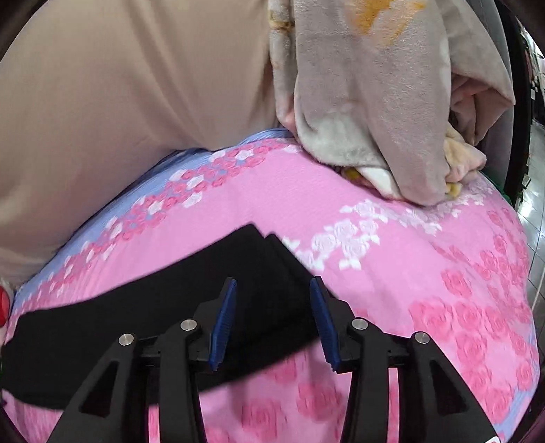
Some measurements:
**Question:** What's the distance to the pants at (167, 303) from the camera position?
**Answer:** 18.1 centimetres

**Question:** Pixel (401, 239) is less than 11 centimetres from camera, true?
**Answer:** no

**Question:** What's the z-distance of the crumpled fleece blanket at (377, 100) from the camera?
**Answer:** 22.5 centimetres

**Question:** In the actual world, the pants at (167, 303) is how far from the crumpled fleece blanket at (377, 100)?
**Answer:** 33.8 centimetres

**Question:** How far away does pixel (333, 168) sit from the point where this was shot?
**Answer:** 31.2 centimetres

**Question:** I need the actual distance from pixel (117, 154) to pixel (208, 295), not the on-screen one.
**Answer:** 36.4 centimetres

**Question:** Are the camera and pixel (208, 295) separated by more than 9 centimetres?
**Answer:** yes

**Question:** In this image, is pixel (212, 134) over 60 centimetres away from the camera?
**Answer:** no

